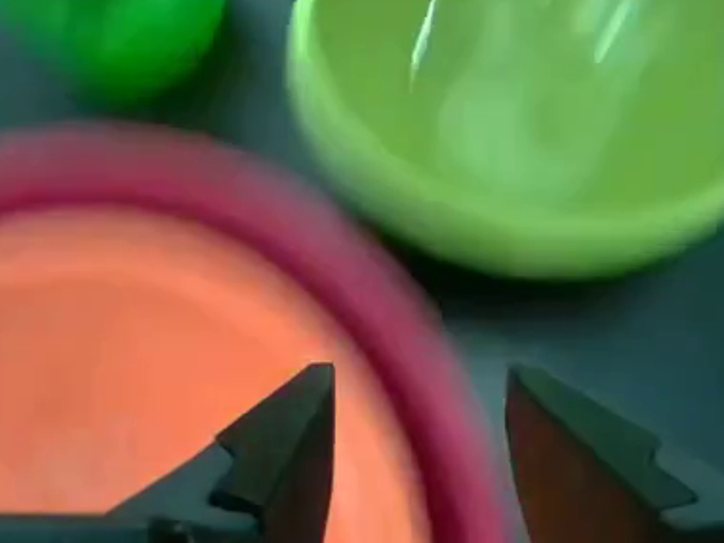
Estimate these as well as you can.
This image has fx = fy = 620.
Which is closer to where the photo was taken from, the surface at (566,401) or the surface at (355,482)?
Of the two, the surface at (566,401) and the surface at (355,482), the one nearest the camera is the surface at (566,401).

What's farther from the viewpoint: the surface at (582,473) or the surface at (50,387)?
Comparing how far the surface at (582,473) and the surface at (50,387) are from the camera, the farther is the surface at (50,387).

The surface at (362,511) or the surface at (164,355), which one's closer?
Weighing the surface at (164,355) against the surface at (362,511) for camera distance, the nearer is the surface at (362,511).

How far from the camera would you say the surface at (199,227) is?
The surface at (199,227) lies at roughly 23.2 cm from the camera.

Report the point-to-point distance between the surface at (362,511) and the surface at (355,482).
The Euclidean distance from the surface at (362,511) to the surface at (355,482) measures 0.9 cm.

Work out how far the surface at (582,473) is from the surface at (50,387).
The distance separating the surface at (582,473) and the surface at (50,387) is roughly 20.9 cm.

